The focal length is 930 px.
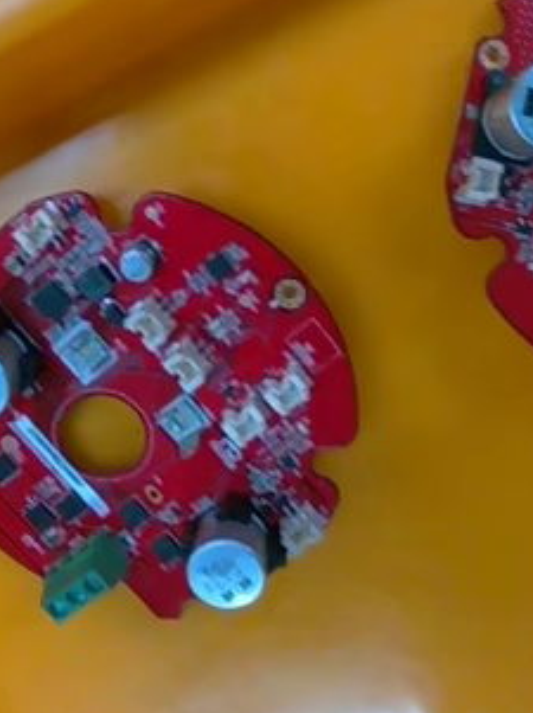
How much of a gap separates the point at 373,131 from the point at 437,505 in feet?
0.28

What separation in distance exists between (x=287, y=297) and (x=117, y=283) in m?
0.03

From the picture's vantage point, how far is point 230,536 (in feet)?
0.61

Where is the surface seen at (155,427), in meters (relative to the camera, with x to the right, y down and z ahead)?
(-0.023, 0.015, 0.194)

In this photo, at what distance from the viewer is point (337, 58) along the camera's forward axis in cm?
18.9

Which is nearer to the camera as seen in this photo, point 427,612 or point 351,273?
point 351,273

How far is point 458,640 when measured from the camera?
222mm

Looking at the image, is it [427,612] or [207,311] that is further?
[427,612]

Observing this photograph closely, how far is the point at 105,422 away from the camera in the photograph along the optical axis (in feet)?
0.65

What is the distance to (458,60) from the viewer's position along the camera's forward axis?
0.627ft

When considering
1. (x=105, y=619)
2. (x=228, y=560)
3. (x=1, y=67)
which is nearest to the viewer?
(x=1, y=67)

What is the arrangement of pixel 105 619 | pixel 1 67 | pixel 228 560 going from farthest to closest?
pixel 105 619, pixel 228 560, pixel 1 67

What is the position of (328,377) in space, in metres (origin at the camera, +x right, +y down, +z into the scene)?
(0.012, 0.004, 0.189)

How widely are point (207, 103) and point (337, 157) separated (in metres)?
0.03

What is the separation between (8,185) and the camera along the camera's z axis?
0.19 metres

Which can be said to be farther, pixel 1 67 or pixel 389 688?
pixel 389 688

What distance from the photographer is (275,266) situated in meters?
0.18

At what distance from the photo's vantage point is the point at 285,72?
18.8 cm

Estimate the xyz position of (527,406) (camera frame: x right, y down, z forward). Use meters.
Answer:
(0.057, 0.011, 0.210)

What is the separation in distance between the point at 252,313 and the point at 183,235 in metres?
0.02

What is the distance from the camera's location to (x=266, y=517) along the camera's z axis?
0.20 meters

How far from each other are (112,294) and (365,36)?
0.241ft

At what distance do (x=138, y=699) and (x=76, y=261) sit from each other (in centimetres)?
10.6
